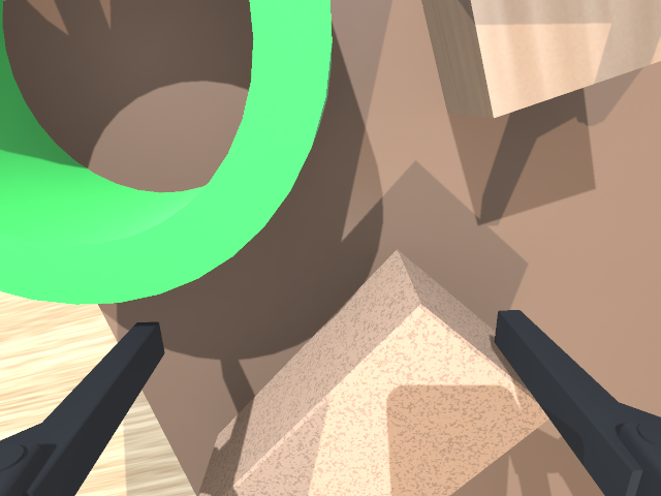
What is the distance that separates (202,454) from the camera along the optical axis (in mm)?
162

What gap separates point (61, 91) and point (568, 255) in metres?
0.161

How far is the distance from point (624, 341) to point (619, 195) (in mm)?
54

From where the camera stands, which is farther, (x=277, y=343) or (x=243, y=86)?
(x=277, y=343)

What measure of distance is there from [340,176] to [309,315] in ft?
0.160

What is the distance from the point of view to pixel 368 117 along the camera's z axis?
119 mm

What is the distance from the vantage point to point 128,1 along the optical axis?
10.9 cm

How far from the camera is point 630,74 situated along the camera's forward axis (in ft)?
0.376

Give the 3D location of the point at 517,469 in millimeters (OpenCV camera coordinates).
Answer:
(75, 89, 165)

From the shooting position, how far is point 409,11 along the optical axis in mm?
109

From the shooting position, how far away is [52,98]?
0.383 ft

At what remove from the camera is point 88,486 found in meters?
0.170

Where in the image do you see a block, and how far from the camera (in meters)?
(535, 48), 0.080 meters

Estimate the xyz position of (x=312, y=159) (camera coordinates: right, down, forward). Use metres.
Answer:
(-0.005, -0.026, 0.123)

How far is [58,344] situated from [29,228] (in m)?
0.081

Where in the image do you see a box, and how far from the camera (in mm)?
(380,402), 105 mm

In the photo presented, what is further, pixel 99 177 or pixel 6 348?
pixel 6 348

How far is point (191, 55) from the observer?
0.113 meters

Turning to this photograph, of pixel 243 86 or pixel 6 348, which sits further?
pixel 6 348
